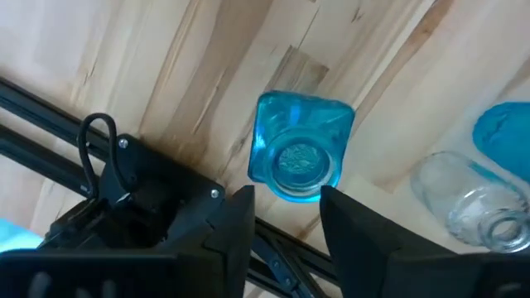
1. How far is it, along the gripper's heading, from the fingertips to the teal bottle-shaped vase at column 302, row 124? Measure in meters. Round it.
0.06
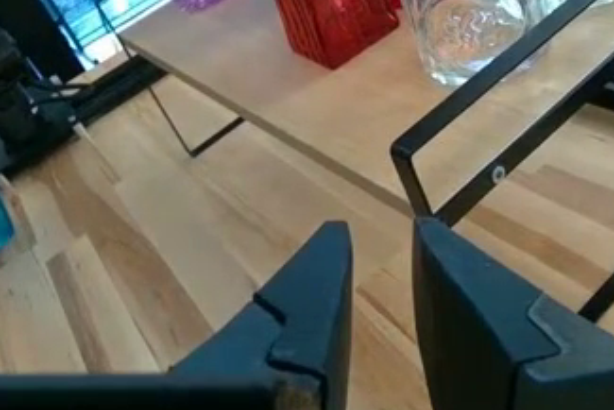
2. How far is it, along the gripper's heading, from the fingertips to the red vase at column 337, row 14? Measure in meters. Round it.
0.25
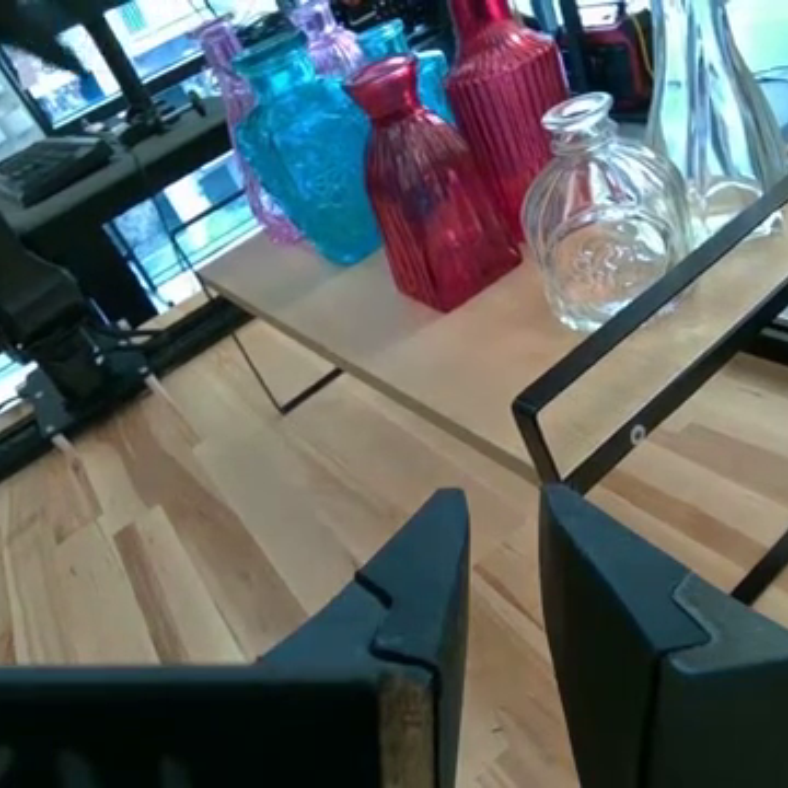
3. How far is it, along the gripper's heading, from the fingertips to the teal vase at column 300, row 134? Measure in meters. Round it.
0.32
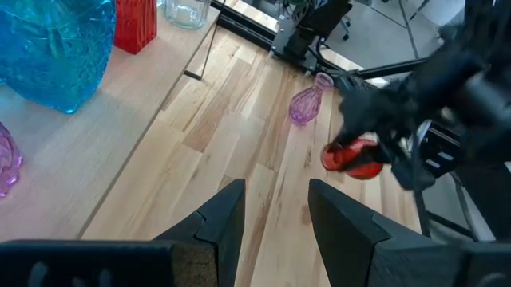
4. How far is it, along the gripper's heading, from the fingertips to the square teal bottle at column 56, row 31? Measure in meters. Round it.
0.07
